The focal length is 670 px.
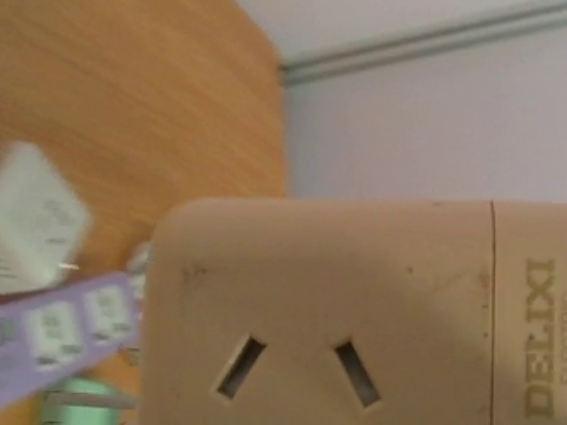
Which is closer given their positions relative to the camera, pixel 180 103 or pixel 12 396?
pixel 12 396

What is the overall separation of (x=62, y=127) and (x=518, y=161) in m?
0.537

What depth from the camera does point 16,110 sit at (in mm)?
438

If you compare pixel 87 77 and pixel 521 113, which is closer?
pixel 87 77

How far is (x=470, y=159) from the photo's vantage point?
2.674 feet

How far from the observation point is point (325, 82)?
92.0 centimetres

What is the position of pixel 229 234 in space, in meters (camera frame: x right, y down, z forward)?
(-0.006, 0.003, 0.084)

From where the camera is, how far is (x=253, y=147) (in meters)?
0.770

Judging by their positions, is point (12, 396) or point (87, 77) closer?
point (12, 396)

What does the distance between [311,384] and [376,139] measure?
0.812 m

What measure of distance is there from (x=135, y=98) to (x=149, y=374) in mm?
506

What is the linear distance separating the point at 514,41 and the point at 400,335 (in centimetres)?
83.6

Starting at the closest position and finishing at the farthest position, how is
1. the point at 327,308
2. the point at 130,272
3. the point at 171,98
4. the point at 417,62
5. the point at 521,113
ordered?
the point at 327,308
the point at 130,272
the point at 171,98
the point at 521,113
the point at 417,62

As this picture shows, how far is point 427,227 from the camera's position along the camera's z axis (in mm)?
79

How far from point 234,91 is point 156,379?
0.683 meters

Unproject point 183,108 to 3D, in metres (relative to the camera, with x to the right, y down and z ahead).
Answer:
(-0.089, -0.094, 0.634)

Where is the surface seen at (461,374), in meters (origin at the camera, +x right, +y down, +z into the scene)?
(0.020, 0.018, 0.072)

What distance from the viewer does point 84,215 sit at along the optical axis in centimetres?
38.7

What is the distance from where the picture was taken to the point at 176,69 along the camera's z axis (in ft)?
2.090

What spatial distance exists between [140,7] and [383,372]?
0.570 meters

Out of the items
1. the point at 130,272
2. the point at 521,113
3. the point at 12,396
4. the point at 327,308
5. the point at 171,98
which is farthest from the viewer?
the point at 521,113

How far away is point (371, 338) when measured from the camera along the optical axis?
2.98 inches

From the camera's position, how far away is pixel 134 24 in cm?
58.2
